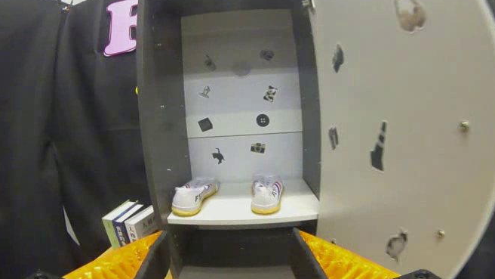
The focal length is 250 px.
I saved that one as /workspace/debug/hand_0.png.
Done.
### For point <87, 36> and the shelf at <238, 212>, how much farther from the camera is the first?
289mm.

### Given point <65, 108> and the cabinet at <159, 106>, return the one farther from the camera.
Point <65, 108>.

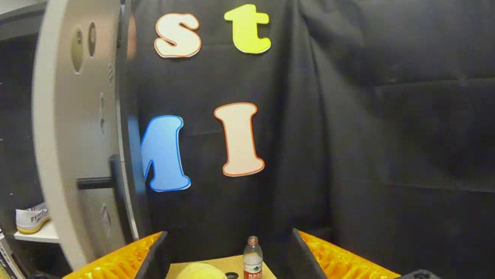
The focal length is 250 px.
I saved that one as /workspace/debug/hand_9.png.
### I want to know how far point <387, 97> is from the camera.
793mm.

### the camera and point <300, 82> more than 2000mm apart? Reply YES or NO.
NO.

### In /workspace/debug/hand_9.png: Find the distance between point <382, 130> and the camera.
823mm.

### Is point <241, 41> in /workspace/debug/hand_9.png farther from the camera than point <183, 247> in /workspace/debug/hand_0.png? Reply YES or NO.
YES.

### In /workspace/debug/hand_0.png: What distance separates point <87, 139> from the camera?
912mm.

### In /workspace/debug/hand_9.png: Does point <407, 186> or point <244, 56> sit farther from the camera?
Point <244, 56>.

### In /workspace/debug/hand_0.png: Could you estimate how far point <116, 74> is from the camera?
889mm.

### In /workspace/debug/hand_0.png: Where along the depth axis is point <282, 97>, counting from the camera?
745mm.

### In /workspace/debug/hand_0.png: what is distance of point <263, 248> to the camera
711mm.

